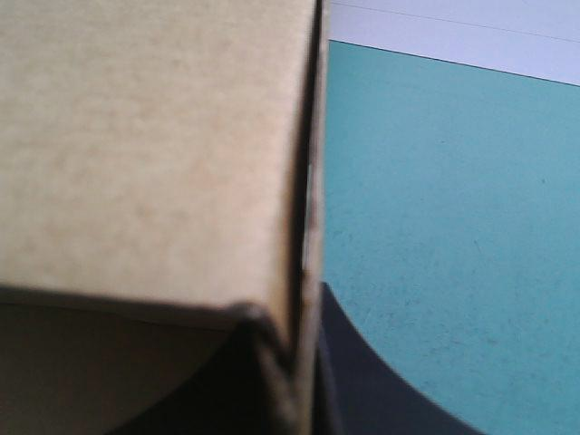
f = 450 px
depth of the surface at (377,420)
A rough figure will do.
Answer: approx. 6 cm
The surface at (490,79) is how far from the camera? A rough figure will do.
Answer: approx. 43 cm
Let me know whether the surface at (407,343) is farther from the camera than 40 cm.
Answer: no
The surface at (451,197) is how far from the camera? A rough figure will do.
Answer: approx. 33 cm
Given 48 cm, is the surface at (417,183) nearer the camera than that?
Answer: yes
